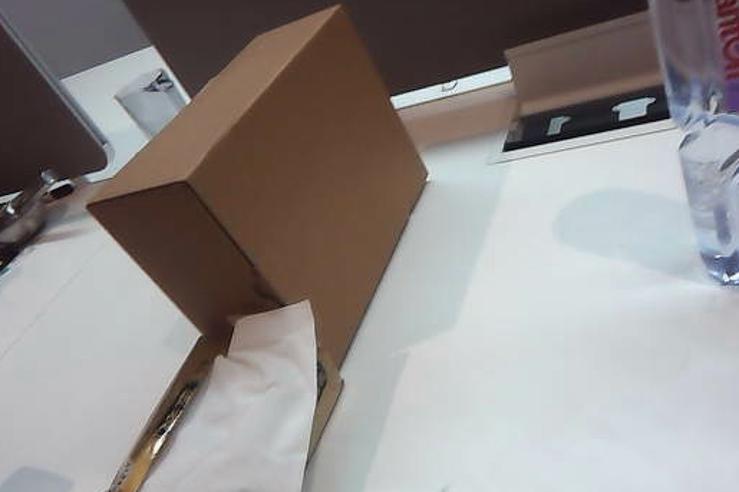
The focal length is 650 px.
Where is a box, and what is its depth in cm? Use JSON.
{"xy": [270, 198], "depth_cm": 41.0}
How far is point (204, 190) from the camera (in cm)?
36.6
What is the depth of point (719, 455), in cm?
30.7
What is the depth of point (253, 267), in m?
0.39
